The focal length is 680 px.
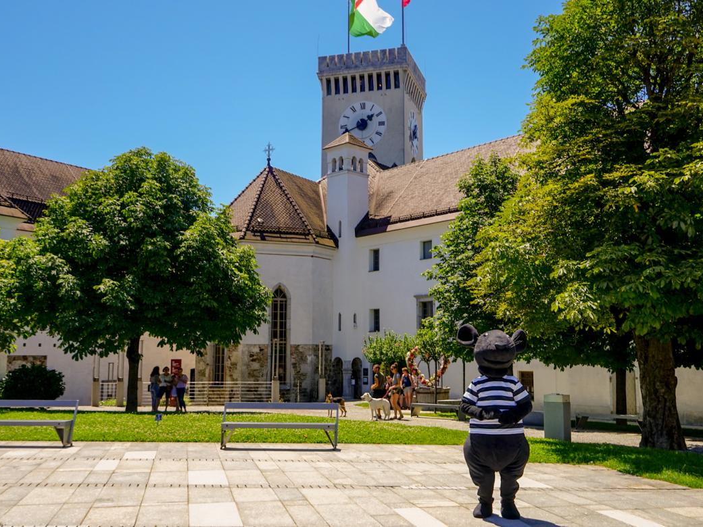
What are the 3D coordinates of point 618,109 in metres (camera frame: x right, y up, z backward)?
(6.53, 3.77, -16.31)

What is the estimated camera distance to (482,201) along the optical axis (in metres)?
27.3

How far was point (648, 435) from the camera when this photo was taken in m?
15.7

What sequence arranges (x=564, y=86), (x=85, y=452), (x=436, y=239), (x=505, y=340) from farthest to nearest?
(x=436, y=239) > (x=564, y=86) > (x=85, y=452) > (x=505, y=340)

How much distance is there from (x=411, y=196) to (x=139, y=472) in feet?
108

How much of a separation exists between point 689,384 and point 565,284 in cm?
1513

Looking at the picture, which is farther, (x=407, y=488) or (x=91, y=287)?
(x=91, y=287)

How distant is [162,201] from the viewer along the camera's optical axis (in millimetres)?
25800

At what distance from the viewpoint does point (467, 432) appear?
1795cm

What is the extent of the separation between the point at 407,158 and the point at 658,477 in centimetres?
6185

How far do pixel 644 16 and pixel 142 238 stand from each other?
59.2 feet

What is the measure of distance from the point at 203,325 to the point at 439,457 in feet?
45.9

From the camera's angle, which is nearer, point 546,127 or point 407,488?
point 407,488

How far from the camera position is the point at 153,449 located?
43.2 ft

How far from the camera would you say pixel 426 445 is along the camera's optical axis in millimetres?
15635

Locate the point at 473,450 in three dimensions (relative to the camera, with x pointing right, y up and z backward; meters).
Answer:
(1.43, -2.20, -7.89)

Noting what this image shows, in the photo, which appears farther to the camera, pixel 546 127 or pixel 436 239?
pixel 436 239

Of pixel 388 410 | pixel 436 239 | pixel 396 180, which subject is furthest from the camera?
pixel 396 180

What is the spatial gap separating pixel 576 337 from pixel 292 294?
72.8ft

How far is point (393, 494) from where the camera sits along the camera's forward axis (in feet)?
29.8

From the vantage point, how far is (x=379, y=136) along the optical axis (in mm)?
72437

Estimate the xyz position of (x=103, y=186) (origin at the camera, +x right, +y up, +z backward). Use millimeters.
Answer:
(-9409, 2944, -26182)

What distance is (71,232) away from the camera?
80.3 feet
